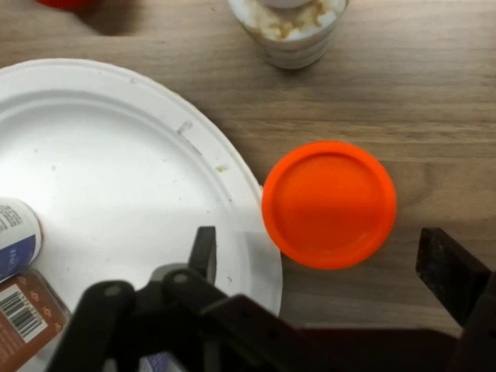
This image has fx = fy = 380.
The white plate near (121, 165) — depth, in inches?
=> 8.2 in.
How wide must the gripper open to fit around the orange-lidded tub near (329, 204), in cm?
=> 5.1 cm.
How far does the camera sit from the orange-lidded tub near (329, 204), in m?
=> 0.150 m.
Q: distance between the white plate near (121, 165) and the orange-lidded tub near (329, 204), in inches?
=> 4.7 in.
